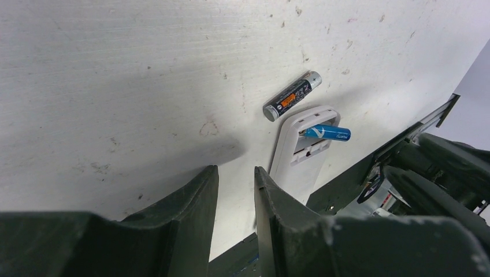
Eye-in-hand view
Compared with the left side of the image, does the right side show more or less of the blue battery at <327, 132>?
more
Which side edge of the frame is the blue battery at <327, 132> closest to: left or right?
right
